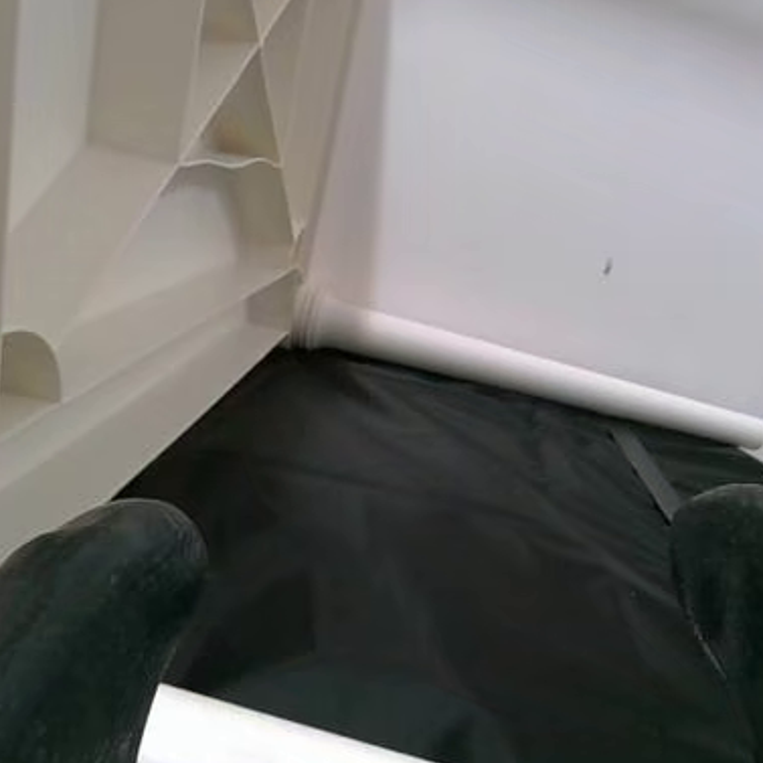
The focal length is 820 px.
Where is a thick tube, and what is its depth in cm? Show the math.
Location: (326, 320)
Edges: (296, 315), (755, 447)
Size in pixels = sqrt((755 - 296)**2 + (447 - 315)**2) = 478 px
Physical size ~ 36.0 cm
Distance from the camera = focal length * physical size / size in pixels = 820 * 36.0 / 478 = 61.8 cm
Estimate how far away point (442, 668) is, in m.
0.26
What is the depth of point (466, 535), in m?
0.37
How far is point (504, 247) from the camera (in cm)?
60.6
